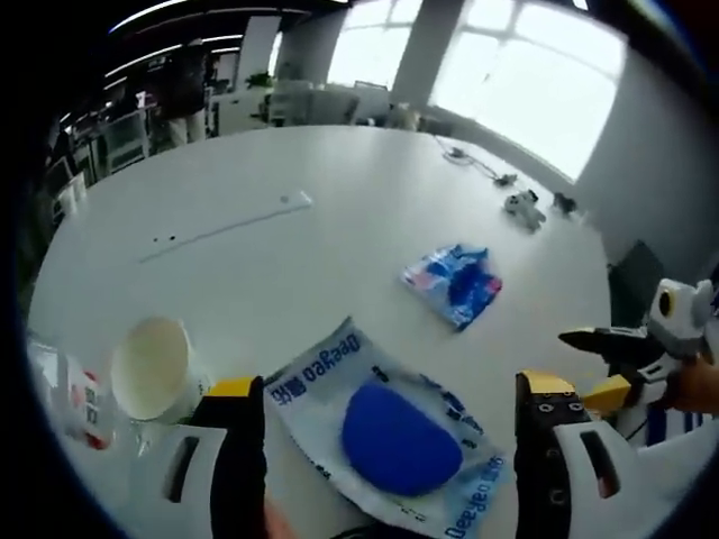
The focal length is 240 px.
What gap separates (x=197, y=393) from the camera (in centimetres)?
10.4

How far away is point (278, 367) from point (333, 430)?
0.074m

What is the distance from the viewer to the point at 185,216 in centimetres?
28.1

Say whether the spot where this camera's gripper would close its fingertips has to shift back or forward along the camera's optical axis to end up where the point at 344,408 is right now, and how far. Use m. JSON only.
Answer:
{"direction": "forward", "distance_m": 0.046}

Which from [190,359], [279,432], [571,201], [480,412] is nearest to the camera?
[190,359]

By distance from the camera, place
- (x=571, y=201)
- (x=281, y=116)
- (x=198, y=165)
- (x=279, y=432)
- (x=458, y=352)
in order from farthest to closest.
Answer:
(x=281, y=116)
(x=571, y=201)
(x=198, y=165)
(x=458, y=352)
(x=279, y=432)

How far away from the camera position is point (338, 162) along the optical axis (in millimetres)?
533

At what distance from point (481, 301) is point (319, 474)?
0.274 meters

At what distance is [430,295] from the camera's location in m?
0.268

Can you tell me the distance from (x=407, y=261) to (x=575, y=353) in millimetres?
324

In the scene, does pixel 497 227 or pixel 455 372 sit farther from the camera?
pixel 497 227

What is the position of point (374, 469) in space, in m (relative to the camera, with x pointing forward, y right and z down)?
(0.134, -0.006, 0.143)

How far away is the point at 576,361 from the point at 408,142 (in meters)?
0.955

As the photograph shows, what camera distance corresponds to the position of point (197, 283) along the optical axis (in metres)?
0.214

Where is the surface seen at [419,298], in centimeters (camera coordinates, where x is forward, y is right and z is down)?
(28.6, 4.5, 2.5)

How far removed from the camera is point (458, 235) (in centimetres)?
42.0

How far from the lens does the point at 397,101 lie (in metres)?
2.322

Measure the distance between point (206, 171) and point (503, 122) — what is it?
233.5 centimetres

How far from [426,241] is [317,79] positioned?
4.776 m

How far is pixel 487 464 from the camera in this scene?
14.8 centimetres

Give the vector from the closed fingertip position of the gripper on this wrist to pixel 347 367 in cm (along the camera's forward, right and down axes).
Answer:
(6.6, -2.7, 2.6)

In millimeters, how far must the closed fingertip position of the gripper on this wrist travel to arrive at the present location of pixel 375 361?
83

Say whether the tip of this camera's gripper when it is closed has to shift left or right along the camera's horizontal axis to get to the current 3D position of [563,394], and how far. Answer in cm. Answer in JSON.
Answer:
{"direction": "right", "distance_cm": 7.6}

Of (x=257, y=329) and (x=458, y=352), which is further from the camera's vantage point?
(x=458, y=352)

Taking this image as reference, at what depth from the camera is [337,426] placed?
0.157 metres

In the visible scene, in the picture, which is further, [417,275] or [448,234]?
[448,234]

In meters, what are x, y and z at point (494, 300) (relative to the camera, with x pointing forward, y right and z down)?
(0.319, 0.163, 0.033)
